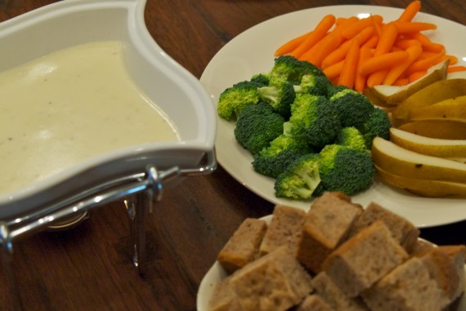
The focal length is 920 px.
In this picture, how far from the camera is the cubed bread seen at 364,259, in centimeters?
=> ~47 centimeters
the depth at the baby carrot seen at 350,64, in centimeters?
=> ~69 centimeters
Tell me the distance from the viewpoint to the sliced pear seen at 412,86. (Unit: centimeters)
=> ~64 centimeters
